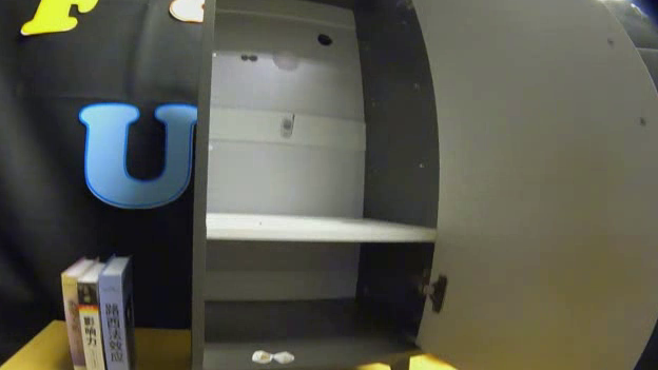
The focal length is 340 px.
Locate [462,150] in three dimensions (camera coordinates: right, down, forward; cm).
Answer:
(20.1, -6.2, 47.4)

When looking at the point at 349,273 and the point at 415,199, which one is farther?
the point at 349,273

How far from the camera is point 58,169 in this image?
24.50 inches

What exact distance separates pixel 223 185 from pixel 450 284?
1.549 ft

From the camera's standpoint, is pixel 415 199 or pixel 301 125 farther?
pixel 301 125

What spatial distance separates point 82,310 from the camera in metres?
0.344

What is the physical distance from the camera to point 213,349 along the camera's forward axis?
42.8 cm

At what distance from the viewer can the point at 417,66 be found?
582 millimetres

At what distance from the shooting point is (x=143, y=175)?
719 millimetres

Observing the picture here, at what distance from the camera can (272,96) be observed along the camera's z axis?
71.3 centimetres

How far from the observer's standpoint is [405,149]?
0.630 m

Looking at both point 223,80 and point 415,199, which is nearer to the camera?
point 415,199

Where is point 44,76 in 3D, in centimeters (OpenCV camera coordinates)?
(-69.4, -37.1, 61.2)

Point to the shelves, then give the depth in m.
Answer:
(320, 229), 0.440 m

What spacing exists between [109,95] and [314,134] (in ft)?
1.720

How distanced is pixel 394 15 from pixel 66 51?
820mm

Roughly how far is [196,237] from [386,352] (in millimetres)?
346

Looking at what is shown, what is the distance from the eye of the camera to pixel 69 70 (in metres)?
0.646
